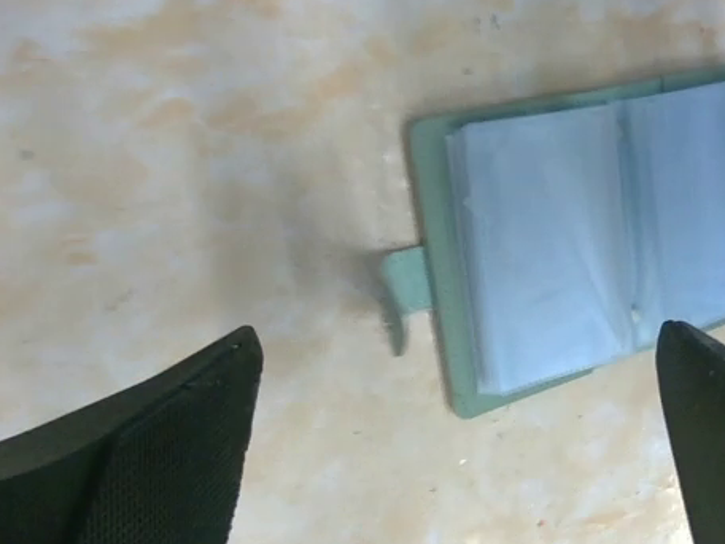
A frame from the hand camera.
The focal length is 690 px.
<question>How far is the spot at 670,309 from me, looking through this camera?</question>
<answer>10.0 inches</answer>
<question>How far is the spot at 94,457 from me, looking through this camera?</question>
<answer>3.4 inches</answer>
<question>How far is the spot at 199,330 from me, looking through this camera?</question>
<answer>8.4 inches</answer>
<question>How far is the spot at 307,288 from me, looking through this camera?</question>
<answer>8.6 inches</answer>
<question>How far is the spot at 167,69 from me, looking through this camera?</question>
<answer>7.7 inches</answer>
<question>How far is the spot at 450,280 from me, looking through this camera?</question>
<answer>9.1 inches</answer>
